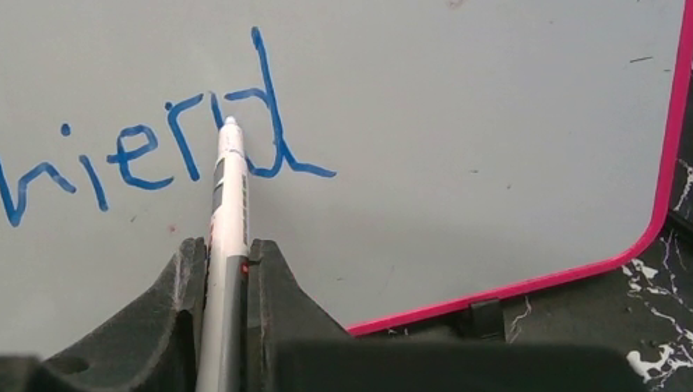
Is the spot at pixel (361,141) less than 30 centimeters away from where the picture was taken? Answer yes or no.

Yes

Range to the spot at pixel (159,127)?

The depth is 20.2 centimeters.

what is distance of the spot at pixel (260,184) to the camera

I'd estimate 22.3 centimeters.

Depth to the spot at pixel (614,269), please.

The depth is 30.8 centimeters.

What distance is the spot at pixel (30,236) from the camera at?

About 21.0 centimeters from the camera.

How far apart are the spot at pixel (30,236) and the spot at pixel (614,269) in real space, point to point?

It's about 26.2 centimeters.

